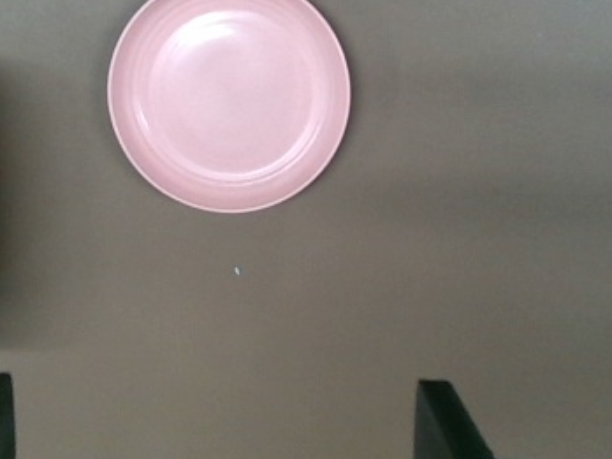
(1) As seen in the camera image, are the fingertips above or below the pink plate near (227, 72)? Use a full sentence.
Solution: In the camera image, the fingertips are below the pink plate near (227, 72).
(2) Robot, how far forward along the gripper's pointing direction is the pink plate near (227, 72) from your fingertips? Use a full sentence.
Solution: The remaining forward travel before the fingers are even with the pink plate near (227, 72) is 0.416 meters.
